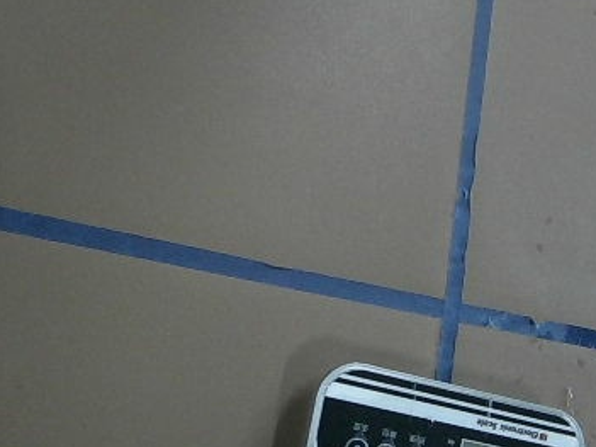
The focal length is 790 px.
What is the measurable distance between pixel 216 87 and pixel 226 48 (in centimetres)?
2.0

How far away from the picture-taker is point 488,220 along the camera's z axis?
416 mm

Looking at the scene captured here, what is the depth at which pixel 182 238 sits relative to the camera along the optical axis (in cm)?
35.7

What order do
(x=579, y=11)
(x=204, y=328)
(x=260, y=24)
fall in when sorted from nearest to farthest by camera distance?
(x=204, y=328)
(x=260, y=24)
(x=579, y=11)

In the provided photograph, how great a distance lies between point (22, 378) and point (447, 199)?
8.74 inches

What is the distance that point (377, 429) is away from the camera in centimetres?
35.9

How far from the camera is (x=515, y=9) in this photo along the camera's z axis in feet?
1.442

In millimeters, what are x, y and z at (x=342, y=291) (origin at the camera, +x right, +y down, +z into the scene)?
(21, 33, 381)

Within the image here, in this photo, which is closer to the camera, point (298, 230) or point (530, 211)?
point (298, 230)

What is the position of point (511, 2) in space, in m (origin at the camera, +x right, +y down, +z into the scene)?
(0.118, -0.121, 0.439)

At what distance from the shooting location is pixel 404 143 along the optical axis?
1.325 feet

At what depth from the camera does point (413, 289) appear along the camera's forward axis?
395 mm

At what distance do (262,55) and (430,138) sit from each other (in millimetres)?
97

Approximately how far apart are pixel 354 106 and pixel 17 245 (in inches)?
6.83

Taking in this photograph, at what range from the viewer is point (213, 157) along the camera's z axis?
36.7 centimetres

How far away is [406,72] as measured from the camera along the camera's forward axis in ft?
1.344

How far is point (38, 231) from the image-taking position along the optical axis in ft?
1.101

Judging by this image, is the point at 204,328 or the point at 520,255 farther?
the point at 520,255

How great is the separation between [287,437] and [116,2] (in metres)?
0.213

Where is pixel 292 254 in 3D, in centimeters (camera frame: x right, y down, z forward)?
(-0.2, 1.5, 37.5)

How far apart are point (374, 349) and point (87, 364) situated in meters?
0.136

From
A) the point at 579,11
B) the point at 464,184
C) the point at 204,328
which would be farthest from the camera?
the point at 579,11

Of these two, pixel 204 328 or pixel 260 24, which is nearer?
pixel 204 328
